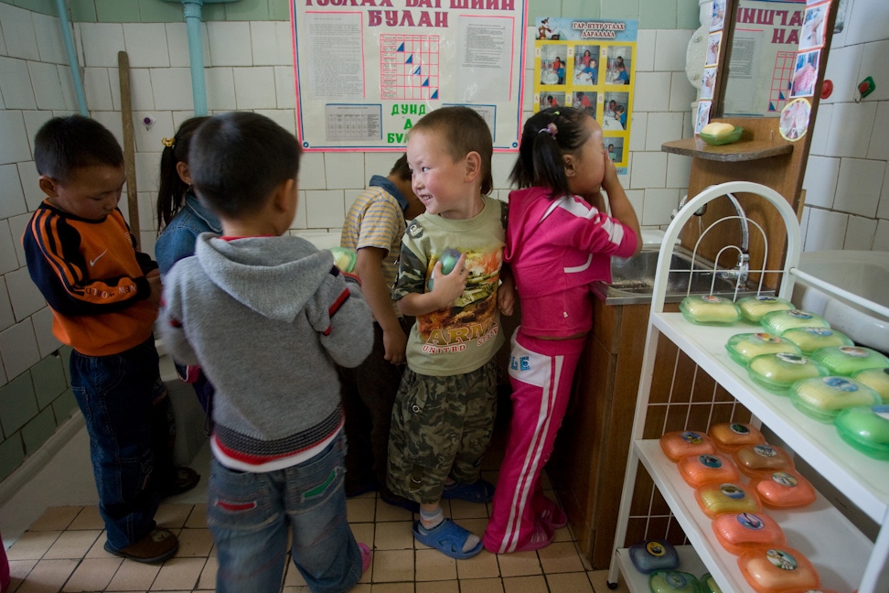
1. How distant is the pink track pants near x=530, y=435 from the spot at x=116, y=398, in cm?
96.4 cm or so.
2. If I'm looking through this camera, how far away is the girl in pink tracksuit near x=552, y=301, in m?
It's roughly 1.542 m from the lens.
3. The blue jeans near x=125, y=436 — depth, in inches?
Approximately 63.1 in.
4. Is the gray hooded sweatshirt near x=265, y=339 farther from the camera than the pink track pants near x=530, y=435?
No.
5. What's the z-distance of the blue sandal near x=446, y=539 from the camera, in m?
1.719 m, roughly.
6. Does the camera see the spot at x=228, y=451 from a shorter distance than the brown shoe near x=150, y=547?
Yes.
